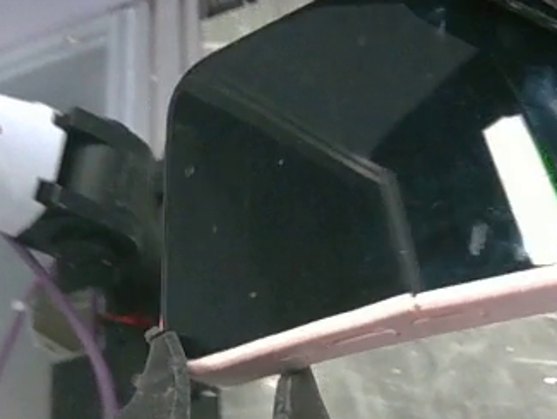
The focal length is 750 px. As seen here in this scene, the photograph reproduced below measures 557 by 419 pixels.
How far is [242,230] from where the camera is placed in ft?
0.46

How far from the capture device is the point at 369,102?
0.13 meters

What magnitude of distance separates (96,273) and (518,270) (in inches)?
14.83

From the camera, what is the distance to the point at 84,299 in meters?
0.53

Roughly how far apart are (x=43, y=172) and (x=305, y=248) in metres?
0.31

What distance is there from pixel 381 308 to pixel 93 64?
2.032 feet

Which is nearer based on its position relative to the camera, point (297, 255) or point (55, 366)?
point (297, 255)

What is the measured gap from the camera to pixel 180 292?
0.465ft

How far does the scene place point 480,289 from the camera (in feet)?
0.35

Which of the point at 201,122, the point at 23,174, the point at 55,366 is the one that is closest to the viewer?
the point at 201,122

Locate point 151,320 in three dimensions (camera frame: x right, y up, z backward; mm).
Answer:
(-89, -78, -517)

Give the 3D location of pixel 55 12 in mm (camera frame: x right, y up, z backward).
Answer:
(-210, 183, -715)

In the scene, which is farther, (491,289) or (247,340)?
(247,340)

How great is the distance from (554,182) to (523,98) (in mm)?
16

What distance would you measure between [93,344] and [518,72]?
0.45 metres

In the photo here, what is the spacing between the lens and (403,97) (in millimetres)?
129

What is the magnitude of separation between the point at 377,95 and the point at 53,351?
1.517ft

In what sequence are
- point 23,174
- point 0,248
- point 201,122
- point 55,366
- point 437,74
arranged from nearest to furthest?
1. point 437,74
2. point 201,122
3. point 23,174
4. point 55,366
5. point 0,248

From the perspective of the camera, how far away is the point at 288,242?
13.1 centimetres

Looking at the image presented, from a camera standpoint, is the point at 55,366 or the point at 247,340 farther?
the point at 55,366

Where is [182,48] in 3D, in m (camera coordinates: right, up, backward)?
(-0.083, 0.137, -0.658)

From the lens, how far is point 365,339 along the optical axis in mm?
120

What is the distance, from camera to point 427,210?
11.7 centimetres
